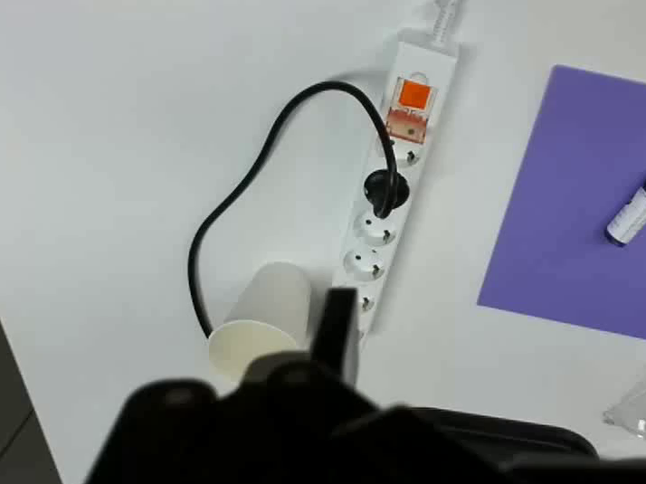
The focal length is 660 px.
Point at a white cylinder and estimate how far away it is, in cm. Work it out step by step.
Location: (261, 330)
Endpoints: (231, 379), (306, 276)
Apparent span = √((306 − 231)² + (379 − 276)²) = 127 px
True span ≈ 12.2 cm
Depth = focal length × true span / apparent span = 660 × 12.2 / 127 = 63.4 cm
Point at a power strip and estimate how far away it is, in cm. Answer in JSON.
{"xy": [422, 72], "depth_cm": 53.0}
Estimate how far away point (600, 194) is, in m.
0.602
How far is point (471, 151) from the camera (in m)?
0.588
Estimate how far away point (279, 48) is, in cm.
54.9
